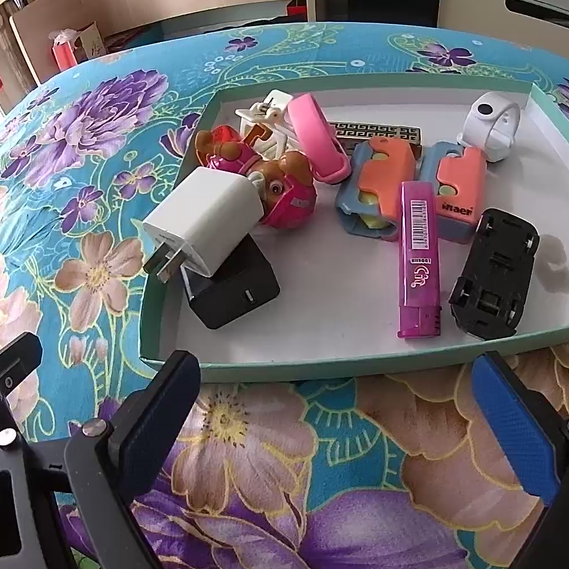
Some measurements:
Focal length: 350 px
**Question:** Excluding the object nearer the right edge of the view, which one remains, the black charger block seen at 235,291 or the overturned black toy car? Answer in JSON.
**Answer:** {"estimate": "the black charger block"}

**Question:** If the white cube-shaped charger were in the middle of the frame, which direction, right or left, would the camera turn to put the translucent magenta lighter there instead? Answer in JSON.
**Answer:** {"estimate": "right"}

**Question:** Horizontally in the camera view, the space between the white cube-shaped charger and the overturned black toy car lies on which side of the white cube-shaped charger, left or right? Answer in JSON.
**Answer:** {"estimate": "right"}

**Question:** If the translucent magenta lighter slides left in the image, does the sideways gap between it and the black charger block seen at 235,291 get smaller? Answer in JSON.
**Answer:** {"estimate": "yes"}

